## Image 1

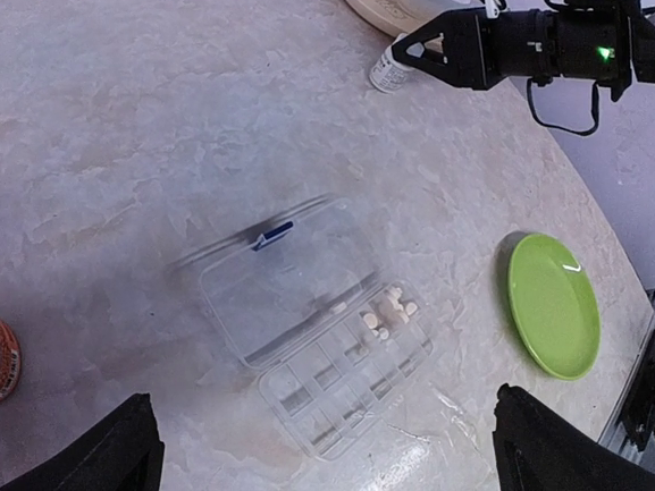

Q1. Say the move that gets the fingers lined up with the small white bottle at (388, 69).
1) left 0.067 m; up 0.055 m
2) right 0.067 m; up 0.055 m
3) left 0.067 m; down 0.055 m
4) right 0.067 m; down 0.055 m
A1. 2)

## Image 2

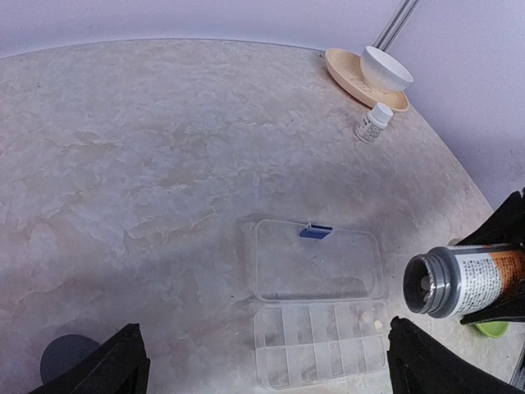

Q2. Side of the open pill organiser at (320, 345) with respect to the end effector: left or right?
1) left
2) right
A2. 2)

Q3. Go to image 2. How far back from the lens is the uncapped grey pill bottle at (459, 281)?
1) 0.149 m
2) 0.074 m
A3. 1)

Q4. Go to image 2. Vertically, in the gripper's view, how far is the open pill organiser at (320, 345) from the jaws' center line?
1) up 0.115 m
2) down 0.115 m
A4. 2)

